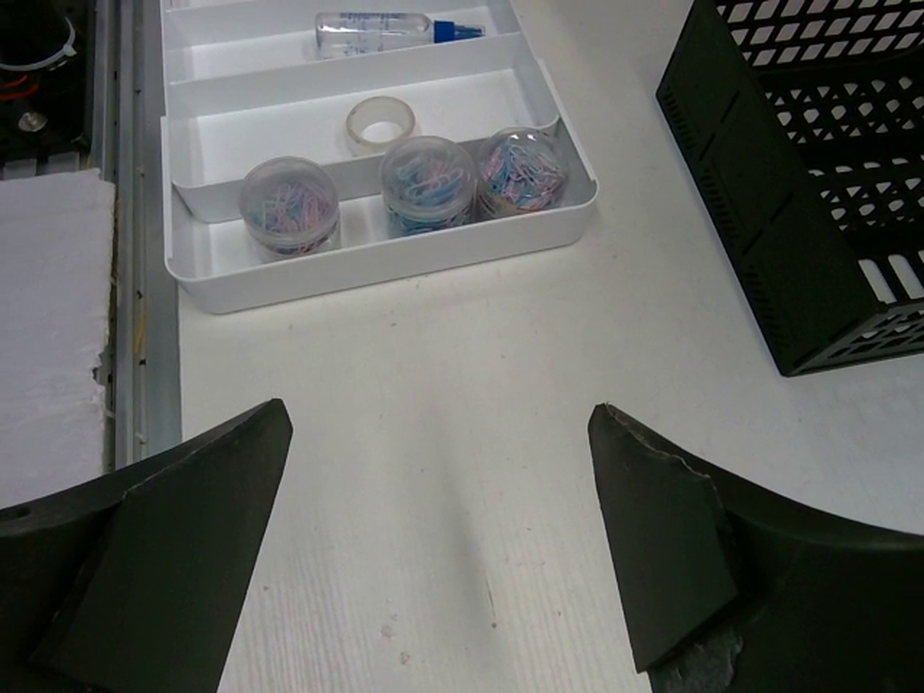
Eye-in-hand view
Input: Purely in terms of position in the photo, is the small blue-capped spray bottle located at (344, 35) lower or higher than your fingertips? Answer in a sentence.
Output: In the photo, the small blue-capped spray bottle located at (344, 35) appears higher than the fingertips.
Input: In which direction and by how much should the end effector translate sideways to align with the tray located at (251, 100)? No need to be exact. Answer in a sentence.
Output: To line the gripper up with the tray located at (251, 100), it needs to move 16 centimetres left.
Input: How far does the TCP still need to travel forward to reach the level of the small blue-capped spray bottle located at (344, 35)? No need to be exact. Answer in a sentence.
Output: The remaining forward travel before the fingers are even with the small blue-capped spray bottle is 39 centimetres.
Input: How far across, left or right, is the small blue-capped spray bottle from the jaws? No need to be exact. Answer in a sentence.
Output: Compared with the fingertips, the small blue-capped spray bottle sits off to the side by 9 centimetres left.
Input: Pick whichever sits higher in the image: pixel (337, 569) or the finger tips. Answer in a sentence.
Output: The finger tips are higher in the image.
